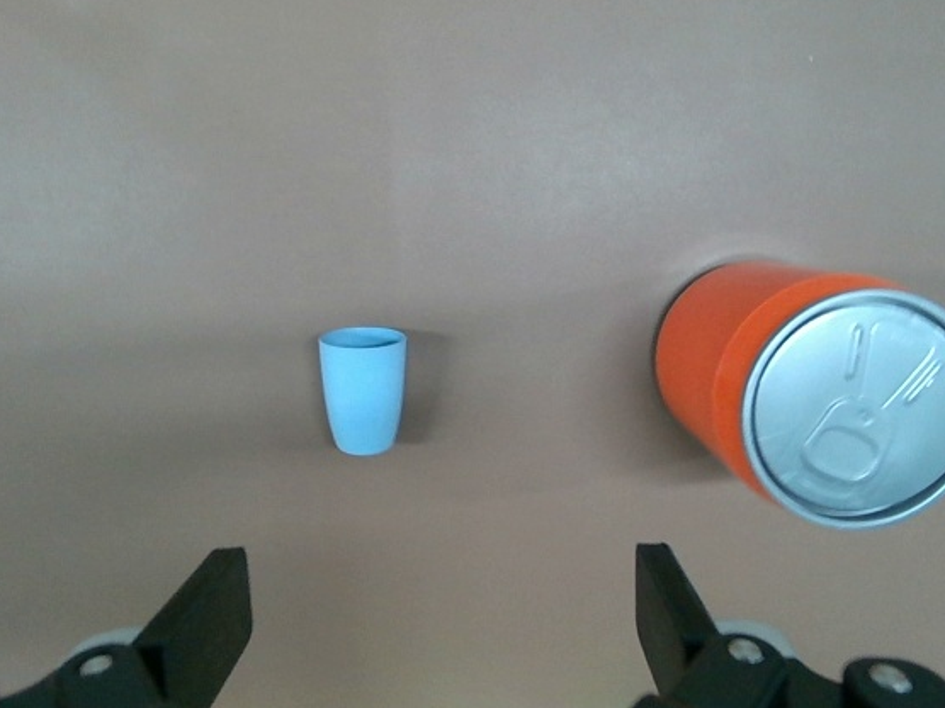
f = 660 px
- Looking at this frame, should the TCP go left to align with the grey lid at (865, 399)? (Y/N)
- N
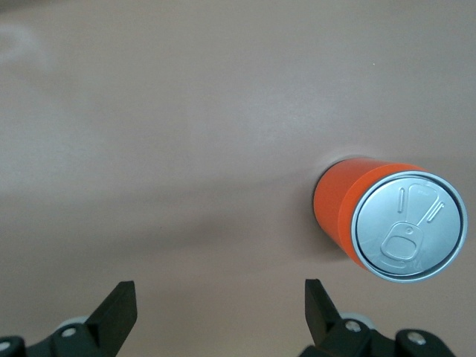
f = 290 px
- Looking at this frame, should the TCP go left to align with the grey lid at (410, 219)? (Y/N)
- N
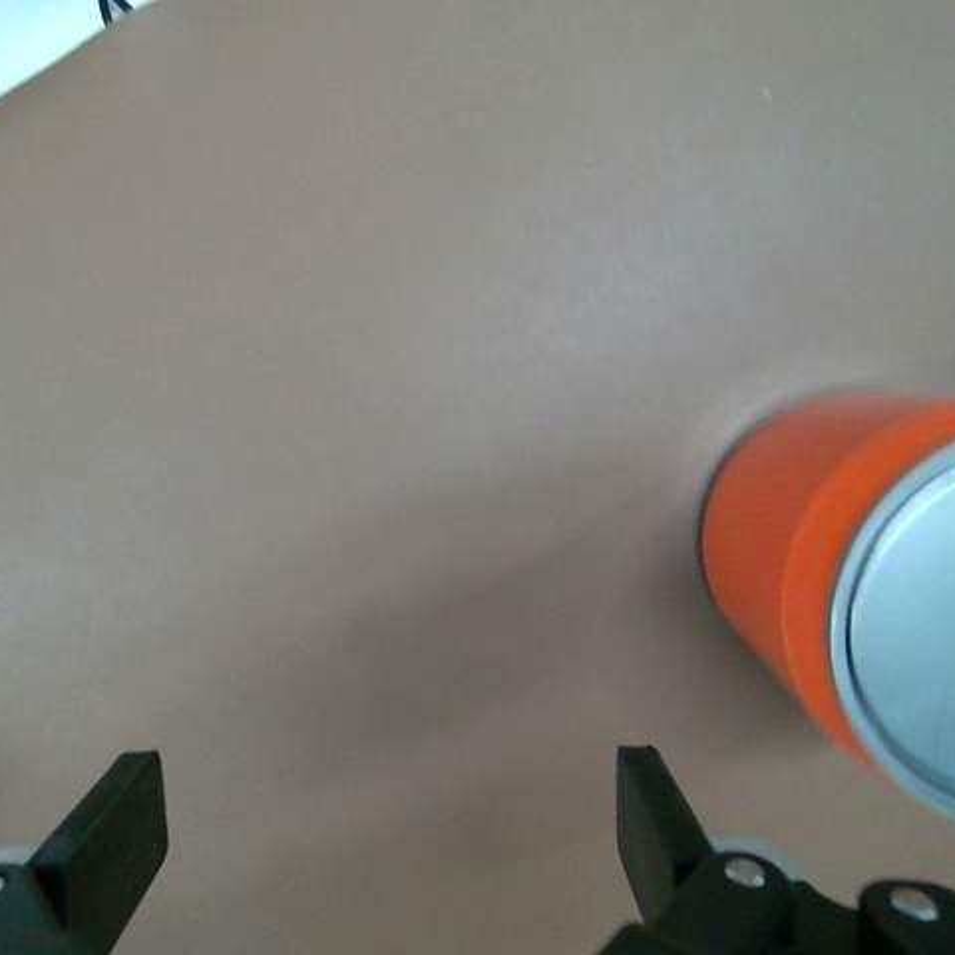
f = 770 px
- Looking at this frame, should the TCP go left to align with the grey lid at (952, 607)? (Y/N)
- N
